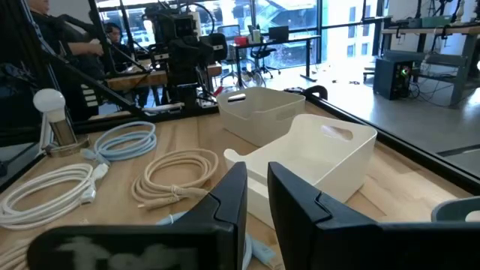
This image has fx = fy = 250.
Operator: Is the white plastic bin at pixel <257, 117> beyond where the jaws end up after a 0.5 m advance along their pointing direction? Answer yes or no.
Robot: no
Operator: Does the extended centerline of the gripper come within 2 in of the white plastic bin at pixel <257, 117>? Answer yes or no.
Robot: no
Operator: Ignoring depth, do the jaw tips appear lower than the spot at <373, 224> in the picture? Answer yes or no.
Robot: no
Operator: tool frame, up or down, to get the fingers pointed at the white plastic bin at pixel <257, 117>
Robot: down
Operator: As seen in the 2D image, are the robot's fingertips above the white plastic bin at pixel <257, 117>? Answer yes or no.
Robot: no
